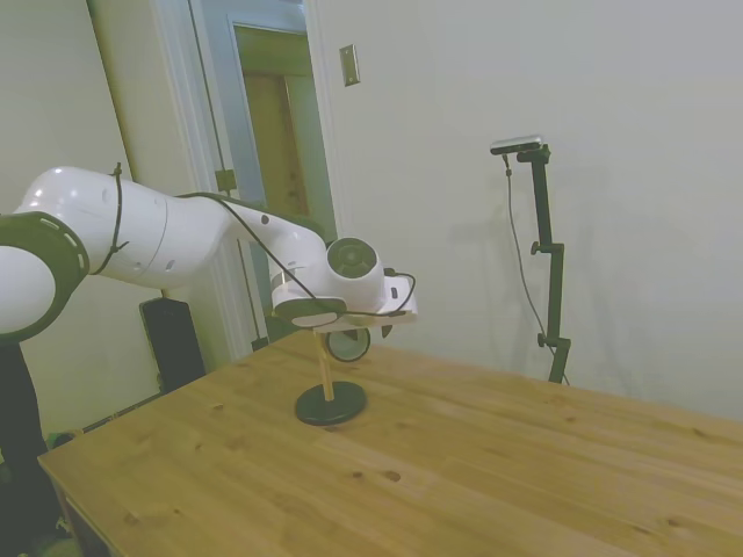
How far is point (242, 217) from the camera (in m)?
0.636
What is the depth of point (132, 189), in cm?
47.6
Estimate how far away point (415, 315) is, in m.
0.816
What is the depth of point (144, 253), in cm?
47.5
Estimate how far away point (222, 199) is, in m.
0.615
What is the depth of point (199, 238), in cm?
52.4
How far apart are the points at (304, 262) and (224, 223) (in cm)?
14.4
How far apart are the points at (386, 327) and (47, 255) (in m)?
0.614
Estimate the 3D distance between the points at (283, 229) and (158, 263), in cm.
23.8
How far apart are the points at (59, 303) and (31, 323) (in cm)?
2.5
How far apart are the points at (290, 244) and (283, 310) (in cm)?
10.5
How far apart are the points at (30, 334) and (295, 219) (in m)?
0.408
